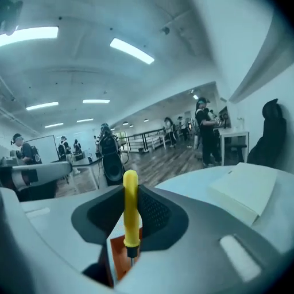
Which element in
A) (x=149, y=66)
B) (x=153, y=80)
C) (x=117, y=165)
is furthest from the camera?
(x=153, y=80)

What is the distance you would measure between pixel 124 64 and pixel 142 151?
3.509m

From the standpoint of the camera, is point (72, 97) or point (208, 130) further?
point (72, 97)

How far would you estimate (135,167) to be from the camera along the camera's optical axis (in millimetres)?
2671

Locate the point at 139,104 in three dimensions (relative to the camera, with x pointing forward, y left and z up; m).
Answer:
(3.792, 0.297, 1.966)

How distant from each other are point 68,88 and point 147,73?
3263mm

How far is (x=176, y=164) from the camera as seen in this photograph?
2379 millimetres

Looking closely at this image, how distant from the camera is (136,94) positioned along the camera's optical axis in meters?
3.681

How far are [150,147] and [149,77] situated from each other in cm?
305.4

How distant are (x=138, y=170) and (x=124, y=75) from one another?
3.427 m

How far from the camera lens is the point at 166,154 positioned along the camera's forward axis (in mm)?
3338

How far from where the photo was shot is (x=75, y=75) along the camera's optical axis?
177.5cm

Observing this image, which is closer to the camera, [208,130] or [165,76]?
[208,130]

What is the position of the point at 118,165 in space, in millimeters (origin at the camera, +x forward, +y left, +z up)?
(1451, 493, -332)

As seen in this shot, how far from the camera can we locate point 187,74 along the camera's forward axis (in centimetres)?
222.0

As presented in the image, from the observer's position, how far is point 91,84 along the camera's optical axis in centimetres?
260.2

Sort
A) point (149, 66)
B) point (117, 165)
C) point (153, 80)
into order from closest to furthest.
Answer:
point (117, 165) < point (149, 66) < point (153, 80)

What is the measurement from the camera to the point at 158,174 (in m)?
2.052

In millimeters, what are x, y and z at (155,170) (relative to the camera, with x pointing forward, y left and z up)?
(2256, -240, -623)

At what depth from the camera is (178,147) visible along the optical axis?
12.502 ft

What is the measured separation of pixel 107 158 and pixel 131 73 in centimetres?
319.7

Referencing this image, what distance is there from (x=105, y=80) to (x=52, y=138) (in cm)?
289.6

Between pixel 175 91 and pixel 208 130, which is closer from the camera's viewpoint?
pixel 208 130
